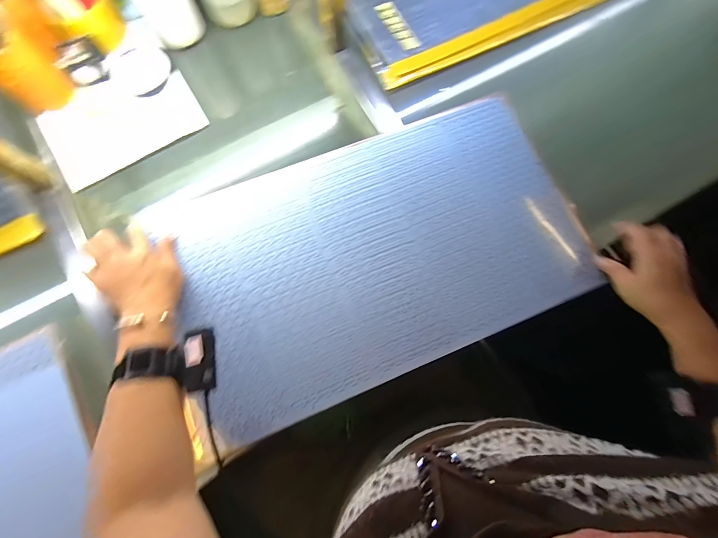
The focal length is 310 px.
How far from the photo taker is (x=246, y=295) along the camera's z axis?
0.445m

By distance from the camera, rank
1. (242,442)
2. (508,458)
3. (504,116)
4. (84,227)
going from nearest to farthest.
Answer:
1. (508,458)
2. (242,442)
3. (84,227)
4. (504,116)

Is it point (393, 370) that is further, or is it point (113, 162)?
point (113, 162)

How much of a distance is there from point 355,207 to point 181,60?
41.1 cm

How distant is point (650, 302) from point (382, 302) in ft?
1.112

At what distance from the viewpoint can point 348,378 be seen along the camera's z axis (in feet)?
1.394

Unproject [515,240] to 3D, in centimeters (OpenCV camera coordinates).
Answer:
(23.7, -4.2, 47.5)

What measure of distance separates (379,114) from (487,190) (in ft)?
0.694

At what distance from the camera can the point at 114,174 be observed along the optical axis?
47.8 centimetres

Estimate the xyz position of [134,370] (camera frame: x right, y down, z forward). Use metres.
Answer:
(-0.229, 0.104, 0.320)

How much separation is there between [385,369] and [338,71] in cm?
48.1

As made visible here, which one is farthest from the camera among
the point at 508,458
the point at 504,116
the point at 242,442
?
the point at 504,116

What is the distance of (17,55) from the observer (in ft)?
1.387

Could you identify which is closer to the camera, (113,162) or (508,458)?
(508,458)

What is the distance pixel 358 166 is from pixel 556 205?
1.027 ft

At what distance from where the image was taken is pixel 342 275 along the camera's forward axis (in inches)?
17.89

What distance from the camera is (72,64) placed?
19.59 inches

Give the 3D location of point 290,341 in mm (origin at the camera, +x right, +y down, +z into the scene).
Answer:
(-95, 100, 432)

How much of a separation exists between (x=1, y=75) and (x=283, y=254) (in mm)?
440

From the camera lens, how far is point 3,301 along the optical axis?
835mm

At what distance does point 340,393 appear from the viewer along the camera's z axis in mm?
420

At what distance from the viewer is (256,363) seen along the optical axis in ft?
1.395
